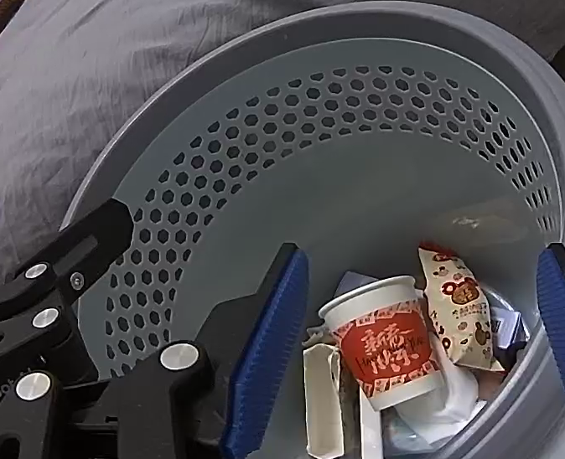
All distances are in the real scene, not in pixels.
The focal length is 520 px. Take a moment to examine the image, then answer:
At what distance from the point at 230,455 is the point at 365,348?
0.268 m

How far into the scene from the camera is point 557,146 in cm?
15.8

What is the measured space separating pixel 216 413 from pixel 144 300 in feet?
0.777

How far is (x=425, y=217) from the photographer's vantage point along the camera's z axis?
0.360 m

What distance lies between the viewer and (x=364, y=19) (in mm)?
252

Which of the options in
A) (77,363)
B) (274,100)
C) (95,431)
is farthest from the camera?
(274,100)

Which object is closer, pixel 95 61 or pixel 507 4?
pixel 95 61

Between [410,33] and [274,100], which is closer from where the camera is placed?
[410,33]

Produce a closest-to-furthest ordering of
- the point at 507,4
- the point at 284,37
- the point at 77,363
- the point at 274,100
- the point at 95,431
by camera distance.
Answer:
the point at 95,431, the point at 77,363, the point at 284,37, the point at 274,100, the point at 507,4

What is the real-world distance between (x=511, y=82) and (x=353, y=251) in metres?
0.235

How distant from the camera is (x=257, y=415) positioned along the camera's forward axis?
0.087 m

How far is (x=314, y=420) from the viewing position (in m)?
0.358

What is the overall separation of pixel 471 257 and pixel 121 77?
0.286 metres

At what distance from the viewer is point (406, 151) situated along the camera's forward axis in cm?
31.6

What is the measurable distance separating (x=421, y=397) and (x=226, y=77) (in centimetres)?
24.4

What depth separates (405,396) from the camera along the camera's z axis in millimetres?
317

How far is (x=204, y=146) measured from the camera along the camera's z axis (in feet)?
1.049

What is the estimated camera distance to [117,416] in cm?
8.1

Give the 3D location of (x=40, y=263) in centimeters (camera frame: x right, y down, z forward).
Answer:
(-7.1, 1.2, 13.9)

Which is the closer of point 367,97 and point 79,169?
point 367,97

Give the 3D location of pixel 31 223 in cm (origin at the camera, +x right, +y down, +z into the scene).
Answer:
(-18.1, 0.3, 33.8)

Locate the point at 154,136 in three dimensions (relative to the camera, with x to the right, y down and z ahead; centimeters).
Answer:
(-7.8, -5.2, 30.1)

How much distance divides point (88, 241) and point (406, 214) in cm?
26.1
